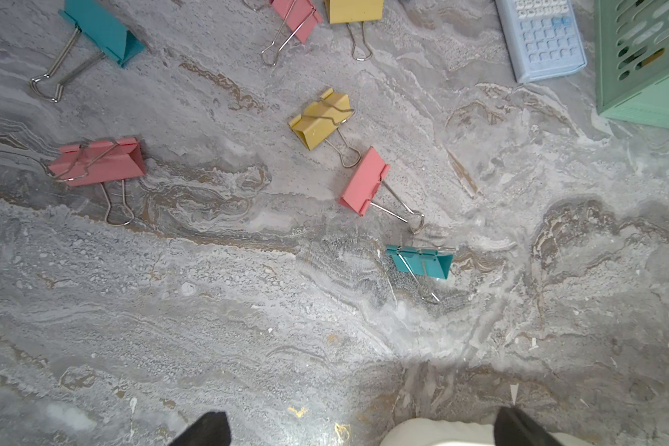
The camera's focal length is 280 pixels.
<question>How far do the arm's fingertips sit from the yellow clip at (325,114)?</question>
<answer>0.211 metres</answer>
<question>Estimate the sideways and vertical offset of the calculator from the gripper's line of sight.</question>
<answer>0.180 metres right and 0.148 metres up</answer>
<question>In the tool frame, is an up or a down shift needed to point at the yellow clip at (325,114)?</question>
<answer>up</answer>
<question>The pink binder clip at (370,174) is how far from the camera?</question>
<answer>0.243 metres</answer>
